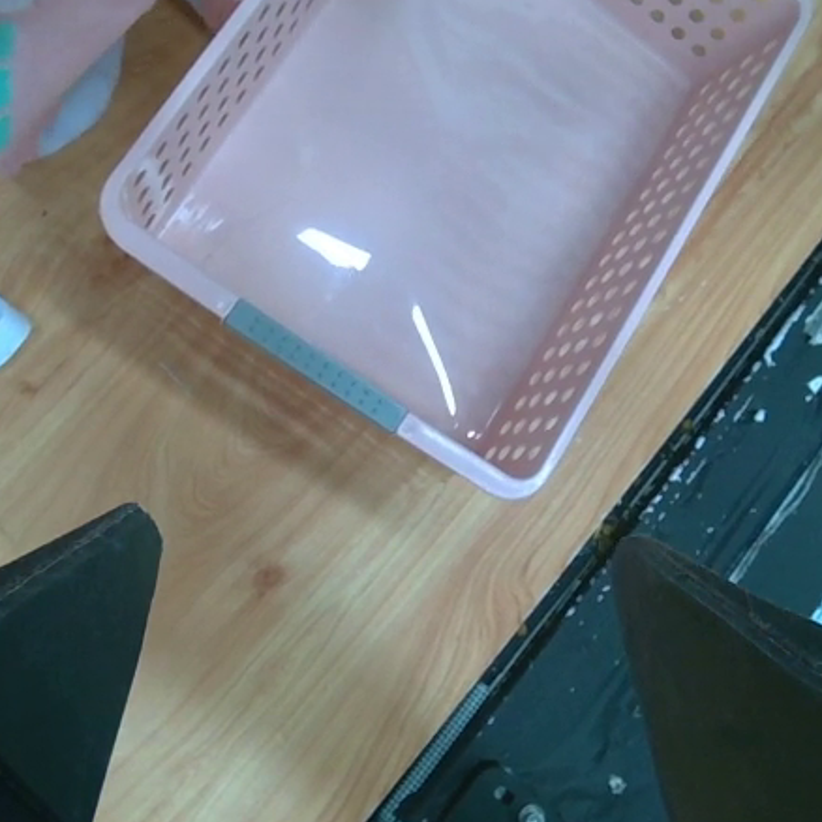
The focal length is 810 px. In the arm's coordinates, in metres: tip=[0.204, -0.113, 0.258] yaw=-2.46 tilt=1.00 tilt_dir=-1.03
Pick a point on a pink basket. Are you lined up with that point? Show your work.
Pink basket: at (413, 184)
Spot straight below the gripper: (270, 529)
Error right in the picture ≈ 0.066 m
Error up in the picture ≈ 0.177 m
Picture right, in the arm's axes = (cos(yaw), sin(yaw)) = (cos(-2.46), sin(-2.46)) = (-0.777, -0.630)
Picture up, in the arm's axes = (-sin(yaw), cos(yaw)) = (0.630, -0.777)
Move = error right * picture right + error up * picture up = 0.066 * (-0.777, -0.630) + 0.177 * (0.630, -0.777) = (0.060, -0.179) m
Target = tip + move = (0.204, -0.113) + (0.060, -0.179) = (0.264, -0.292) m
Distance to move = sqrt(0.060^2 + (-0.179)^2) = 0.189 m
Lined up (within 0.02 m)? 0.189 >= 0.02, so no
